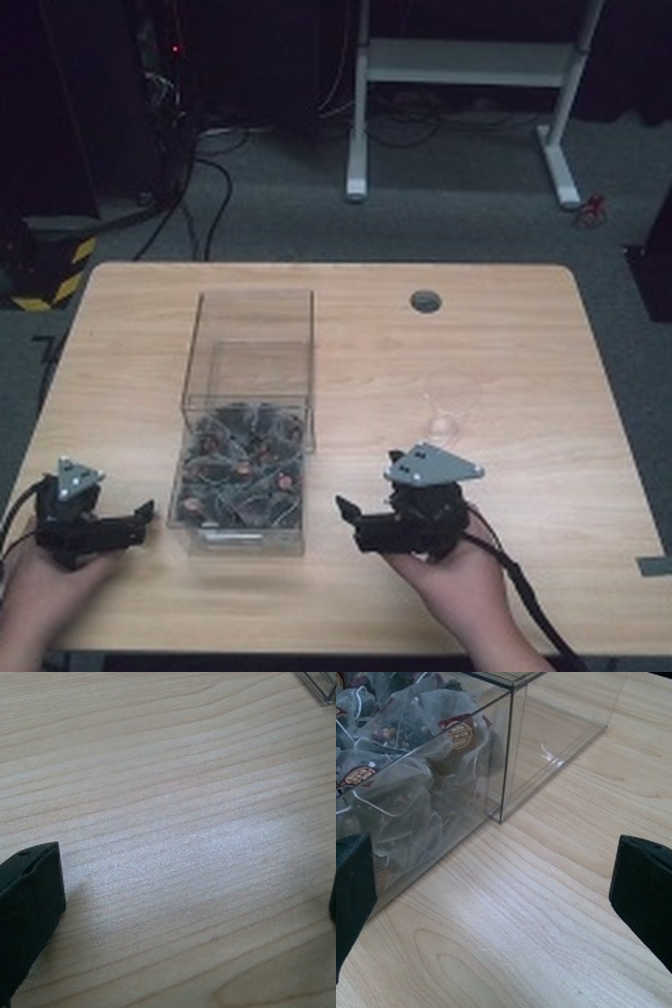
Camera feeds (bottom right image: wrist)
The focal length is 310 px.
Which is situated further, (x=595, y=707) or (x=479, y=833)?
(x=595, y=707)

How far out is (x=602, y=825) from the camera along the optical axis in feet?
0.835

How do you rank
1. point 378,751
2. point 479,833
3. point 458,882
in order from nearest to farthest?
point 378,751, point 458,882, point 479,833

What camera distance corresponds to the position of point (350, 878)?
2.96 inches

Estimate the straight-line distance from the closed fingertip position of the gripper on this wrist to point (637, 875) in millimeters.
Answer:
48

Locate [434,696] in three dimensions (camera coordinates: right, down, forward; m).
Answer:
(-0.038, -0.079, 0.163)

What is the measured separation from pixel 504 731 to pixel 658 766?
19.4cm

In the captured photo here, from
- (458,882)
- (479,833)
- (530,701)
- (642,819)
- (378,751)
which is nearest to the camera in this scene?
(378,751)

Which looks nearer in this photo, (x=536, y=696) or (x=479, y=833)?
(x=536, y=696)

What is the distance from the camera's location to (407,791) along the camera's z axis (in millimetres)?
152

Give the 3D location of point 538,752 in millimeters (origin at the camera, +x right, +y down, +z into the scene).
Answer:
(25, -65, 231)

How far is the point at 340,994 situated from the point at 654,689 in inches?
18.48

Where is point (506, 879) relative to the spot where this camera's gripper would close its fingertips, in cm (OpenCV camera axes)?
(0.6, 2.1, 10.2)

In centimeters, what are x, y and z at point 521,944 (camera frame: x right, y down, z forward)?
(1.0, 6.3, 18.7)

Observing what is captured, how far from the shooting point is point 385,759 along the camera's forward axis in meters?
0.153

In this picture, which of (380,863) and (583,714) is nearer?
(380,863)

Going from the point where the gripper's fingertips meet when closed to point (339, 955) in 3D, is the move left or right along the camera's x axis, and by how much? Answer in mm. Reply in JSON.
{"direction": "left", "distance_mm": 34}

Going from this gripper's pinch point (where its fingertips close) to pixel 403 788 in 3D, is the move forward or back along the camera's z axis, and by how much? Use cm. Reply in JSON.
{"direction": "forward", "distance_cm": 3.6}

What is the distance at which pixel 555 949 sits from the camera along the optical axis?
187mm

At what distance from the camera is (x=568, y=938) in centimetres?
19.2

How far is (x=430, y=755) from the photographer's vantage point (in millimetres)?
155

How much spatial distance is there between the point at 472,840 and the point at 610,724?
0.224m

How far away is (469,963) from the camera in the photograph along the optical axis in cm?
17.6

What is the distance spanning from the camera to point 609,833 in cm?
24.9

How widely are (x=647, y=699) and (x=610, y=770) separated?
15.9cm

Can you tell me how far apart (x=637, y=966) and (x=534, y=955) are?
59 mm

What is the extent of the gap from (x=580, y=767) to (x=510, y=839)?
11.3cm
